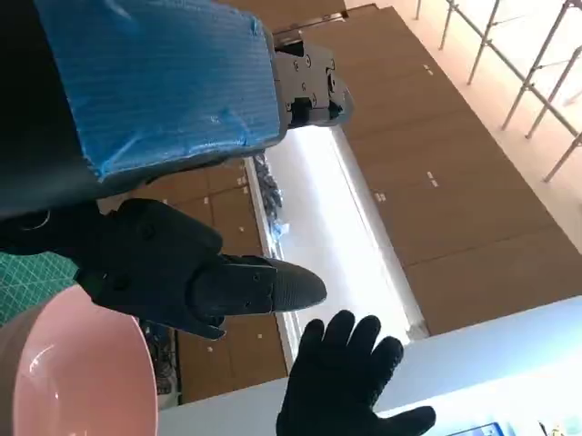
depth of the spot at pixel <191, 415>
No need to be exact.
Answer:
About 97 centimetres
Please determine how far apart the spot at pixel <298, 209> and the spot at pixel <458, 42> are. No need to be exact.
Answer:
About 222 centimetres
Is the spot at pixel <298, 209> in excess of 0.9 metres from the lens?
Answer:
Yes
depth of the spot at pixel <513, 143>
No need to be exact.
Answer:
About 256 centimetres
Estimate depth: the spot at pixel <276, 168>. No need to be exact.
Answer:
About 239 centimetres
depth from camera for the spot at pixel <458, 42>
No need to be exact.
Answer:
About 306 centimetres
